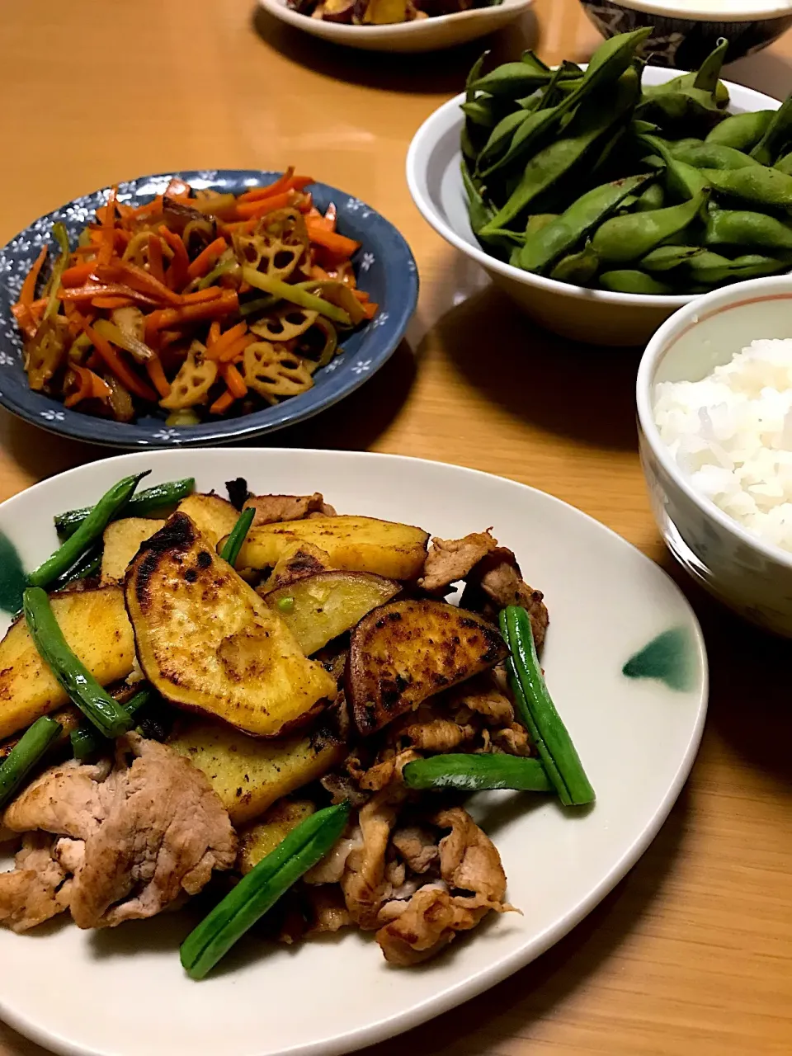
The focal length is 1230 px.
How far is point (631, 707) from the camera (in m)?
0.384
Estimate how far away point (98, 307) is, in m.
0.526
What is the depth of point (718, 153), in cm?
50.0
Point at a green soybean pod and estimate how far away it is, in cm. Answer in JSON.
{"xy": [576, 223], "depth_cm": 47.7}
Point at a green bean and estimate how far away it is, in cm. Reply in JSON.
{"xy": [542, 711], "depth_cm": 37.5}
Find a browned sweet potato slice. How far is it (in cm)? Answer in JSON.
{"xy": [217, 637], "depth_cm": 36.8}
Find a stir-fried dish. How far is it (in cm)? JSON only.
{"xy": [190, 302], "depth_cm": 52.5}
